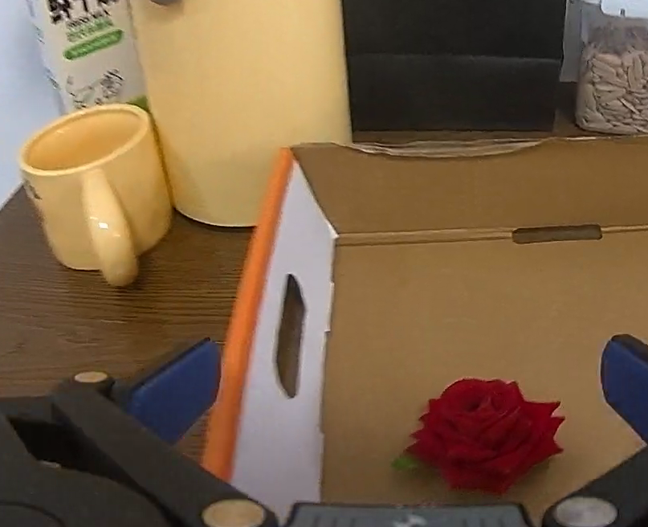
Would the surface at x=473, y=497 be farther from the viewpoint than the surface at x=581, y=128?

no

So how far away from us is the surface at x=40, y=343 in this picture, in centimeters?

33.6

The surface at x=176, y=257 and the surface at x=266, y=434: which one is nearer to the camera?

surface at x=266, y=434

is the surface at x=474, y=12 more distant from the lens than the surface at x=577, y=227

yes

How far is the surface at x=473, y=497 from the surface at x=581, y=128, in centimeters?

35.4

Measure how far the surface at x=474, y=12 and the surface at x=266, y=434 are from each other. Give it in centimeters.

36.1

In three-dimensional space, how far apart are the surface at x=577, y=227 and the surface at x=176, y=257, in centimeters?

26.2

